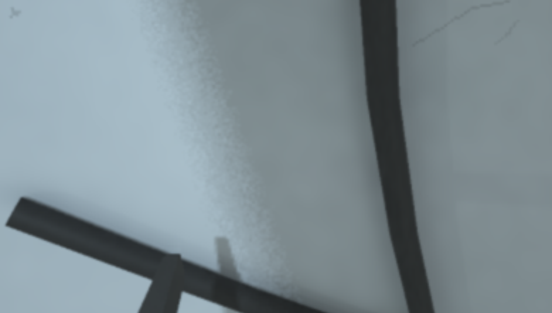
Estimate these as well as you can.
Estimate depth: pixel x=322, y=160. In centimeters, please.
13.0 cm or so.
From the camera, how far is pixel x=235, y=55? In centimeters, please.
It's 11.5 cm away.
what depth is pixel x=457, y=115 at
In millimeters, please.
Maybe 122 mm.
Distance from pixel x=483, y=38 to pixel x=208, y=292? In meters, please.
approx 0.086 m
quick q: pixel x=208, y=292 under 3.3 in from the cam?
no
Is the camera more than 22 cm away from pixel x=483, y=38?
no
